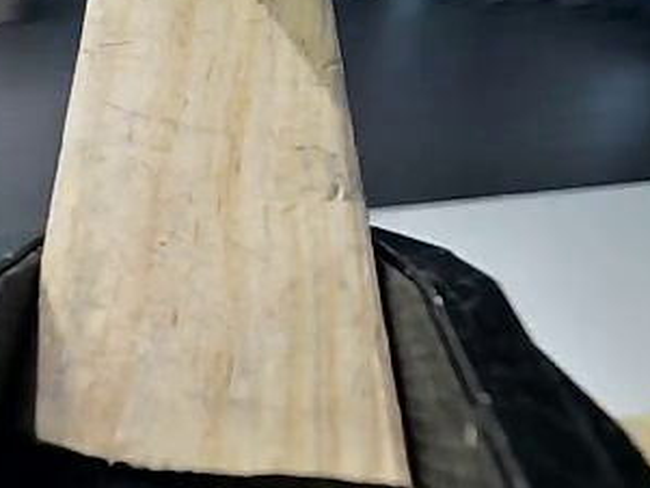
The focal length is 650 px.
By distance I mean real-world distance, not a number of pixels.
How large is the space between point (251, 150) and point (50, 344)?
0.114 feet

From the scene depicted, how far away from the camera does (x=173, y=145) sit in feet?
0.28

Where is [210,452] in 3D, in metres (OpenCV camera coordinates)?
(-0.012, 0.022, 0.068)

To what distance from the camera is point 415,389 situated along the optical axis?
0.07 metres

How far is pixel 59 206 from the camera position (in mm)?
79

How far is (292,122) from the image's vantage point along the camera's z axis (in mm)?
86

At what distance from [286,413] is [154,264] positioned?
23mm

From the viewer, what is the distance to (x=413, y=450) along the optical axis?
71 mm

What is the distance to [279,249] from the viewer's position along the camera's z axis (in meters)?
0.08

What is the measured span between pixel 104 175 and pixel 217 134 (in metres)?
0.02

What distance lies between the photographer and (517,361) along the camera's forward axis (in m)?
0.07

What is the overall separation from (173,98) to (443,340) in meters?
0.05

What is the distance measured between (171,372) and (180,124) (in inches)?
1.32

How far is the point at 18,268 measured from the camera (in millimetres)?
71

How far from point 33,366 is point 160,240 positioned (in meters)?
0.02

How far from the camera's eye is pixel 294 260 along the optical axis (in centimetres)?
7.8

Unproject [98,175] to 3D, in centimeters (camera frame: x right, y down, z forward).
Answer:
(-2.9, -0.9, 8.1)

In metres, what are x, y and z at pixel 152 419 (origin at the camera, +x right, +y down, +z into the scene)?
(-0.018, 0.019, 0.069)
